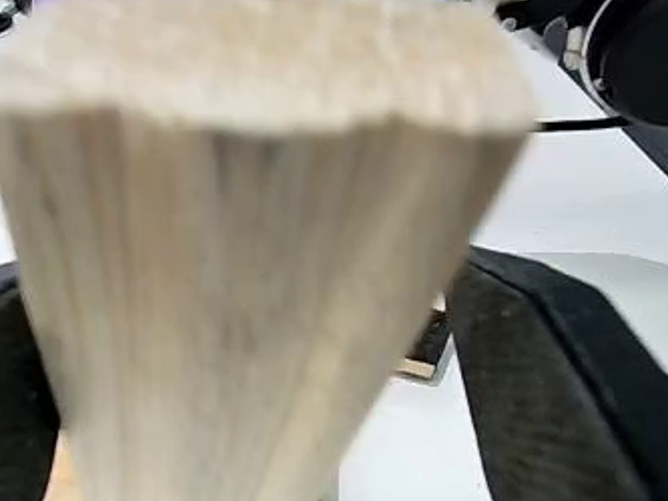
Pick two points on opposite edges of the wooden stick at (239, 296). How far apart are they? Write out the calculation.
Real span ≈ 4.9 cm
Endpoints: (41, 342), (463, 245)
Apparent span = √((463 − 41)² + (342 − 245)²) = 433 px
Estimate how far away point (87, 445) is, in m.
0.086
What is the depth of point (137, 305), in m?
0.064
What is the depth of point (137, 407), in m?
0.076
